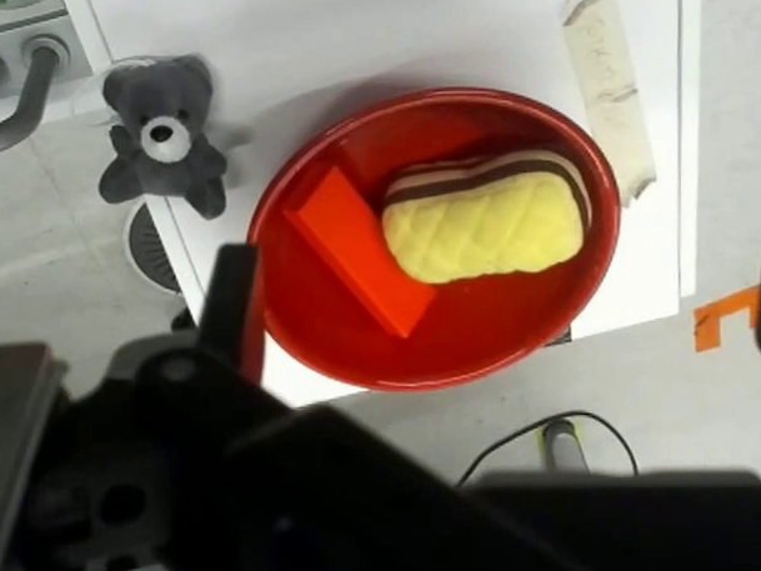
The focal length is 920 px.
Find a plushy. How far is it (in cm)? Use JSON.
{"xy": [482, 231], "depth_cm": 37.9}
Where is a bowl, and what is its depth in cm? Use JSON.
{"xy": [502, 334], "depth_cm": 42.1}
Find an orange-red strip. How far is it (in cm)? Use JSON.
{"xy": [359, 253], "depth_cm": 40.9}
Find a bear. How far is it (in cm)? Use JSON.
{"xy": [164, 129], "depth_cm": 35.6}
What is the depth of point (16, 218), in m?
1.474
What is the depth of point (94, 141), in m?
1.418
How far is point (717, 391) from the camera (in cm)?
186.7
